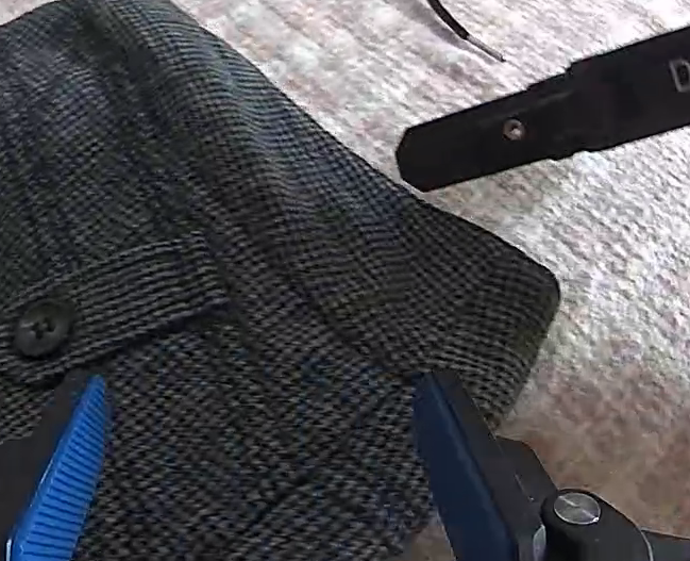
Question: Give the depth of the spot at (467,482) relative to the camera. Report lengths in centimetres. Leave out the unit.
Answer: 9

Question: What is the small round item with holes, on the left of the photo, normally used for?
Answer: It is a button, used to fasten parts of a garment together, such as a pocket flap.

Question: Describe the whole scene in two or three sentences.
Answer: A dark, finely checked piece of clothing lies folded on a pale, mottled, textured surface, with a buttoned flap visible on its left side. Two gripper jaws with blue pads reach in from the bottom of the view. A black tool-like part with a metal screw or rivet extends in from the right, and a thin dark cord or strip shows near the top.

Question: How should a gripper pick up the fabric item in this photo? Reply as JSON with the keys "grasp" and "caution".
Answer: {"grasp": "pinch a folded edge or corner between the jaws and lift slowly", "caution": "avoid pulling on the button or dragging the fabric so it unfolds"}

